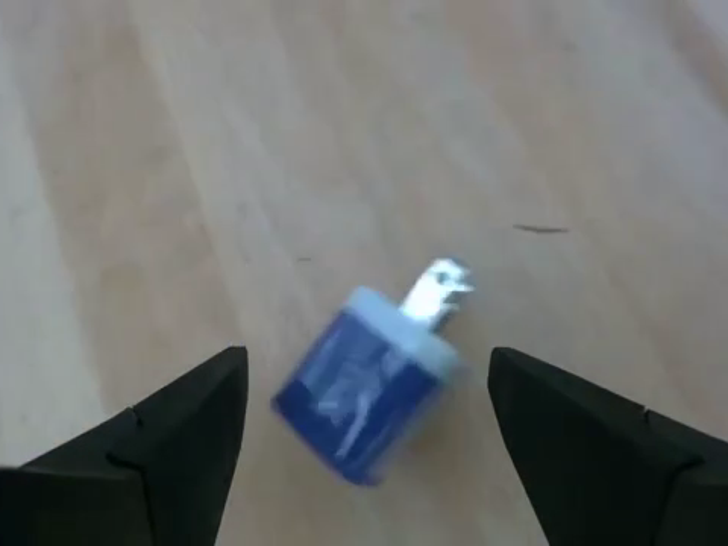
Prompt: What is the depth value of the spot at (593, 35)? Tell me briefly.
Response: Its depth is about 14 cm.

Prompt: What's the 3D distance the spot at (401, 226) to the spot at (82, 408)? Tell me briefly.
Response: Around 11 cm.

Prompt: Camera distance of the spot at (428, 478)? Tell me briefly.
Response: Somewhere near 12 cm.

